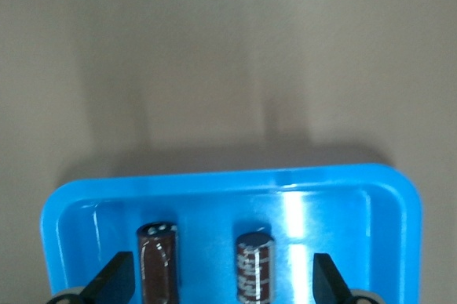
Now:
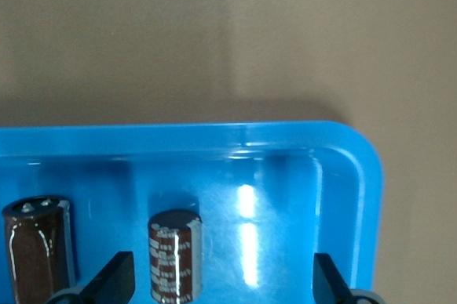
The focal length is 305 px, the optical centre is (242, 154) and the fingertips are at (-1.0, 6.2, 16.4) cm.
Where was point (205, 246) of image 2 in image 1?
[277, 261]
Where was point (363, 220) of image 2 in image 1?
[406, 241]
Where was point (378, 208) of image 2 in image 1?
[419, 231]
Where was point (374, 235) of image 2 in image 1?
[417, 254]
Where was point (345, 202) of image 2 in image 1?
[390, 226]
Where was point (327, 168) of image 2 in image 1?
[374, 199]
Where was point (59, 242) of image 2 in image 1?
[172, 257]
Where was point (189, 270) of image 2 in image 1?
[267, 279]
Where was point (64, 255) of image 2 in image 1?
[175, 266]
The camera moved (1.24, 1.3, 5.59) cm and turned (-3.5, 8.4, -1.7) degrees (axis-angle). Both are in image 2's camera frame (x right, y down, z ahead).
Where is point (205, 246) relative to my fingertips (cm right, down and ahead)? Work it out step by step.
In image 1: (277, 261)
Lens distortion: small
Without the rotation = (277, 261) rotated by (3.5, -8.4, 1.7) degrees = (229, 240)
Disparity in x = 229 - 205 = 24 px
Pixels from centre = 229 - 242 = -13 px
Depth = (focal length * move right - pixels from centre * move ahead) / disparity = (305 * 1.24 - (-13) * 5.59) / 24 = (378.2 - (-72.67)) / 24 = 450.87 / 24 = 18.8 cm
Right of the camera = (x - centre x) * depth / focal length = (205 - 242) * 18.8 / 305 = -2.3 cm
Down from the camera = (y - centre y) * depth / focal length = (246 - 154) * 18.8 / 305 = 5.7 cm
From the fingertips = (right, down, depth) - fingertips = (-2.3, 5.7, 18.8) - (-1.0, 6.2, 16.4) = (-1.3, -0.5, 2.4) cm
Between the fingers? no
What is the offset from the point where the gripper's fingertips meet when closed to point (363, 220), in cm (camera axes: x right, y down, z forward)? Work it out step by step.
In image 1: (406, 241)
Lens distortion: small, but the parallax is too slight for a reliable depth
Depth by eye: about 16.5 cm
Right of the camera = (x - centre x) * depth / focal length = (363 - 242) * 16.5 / 305 = 6.5 cm
Down from the camera = (y - centre y) * depth / focal length = (220 - 154) * 16.5 / 305 = 3.6 cm
From the fingertips = (right, down, depth) - fingertips = (6.5, 3.6, 16.5) - (-1.0, 6.2, 16.4) = (7.5, -2.6, 0.1) cm
Between the fingers? no
